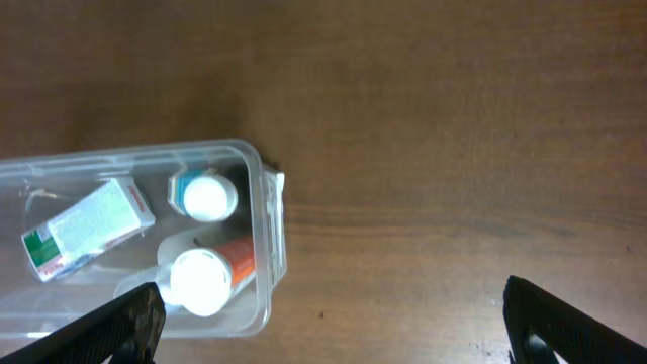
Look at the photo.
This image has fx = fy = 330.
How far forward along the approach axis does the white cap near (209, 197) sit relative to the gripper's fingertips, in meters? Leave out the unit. 0.110
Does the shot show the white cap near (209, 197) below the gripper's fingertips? no
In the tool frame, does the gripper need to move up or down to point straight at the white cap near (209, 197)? down
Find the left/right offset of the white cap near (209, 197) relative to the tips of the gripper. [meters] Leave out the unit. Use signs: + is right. -0.070
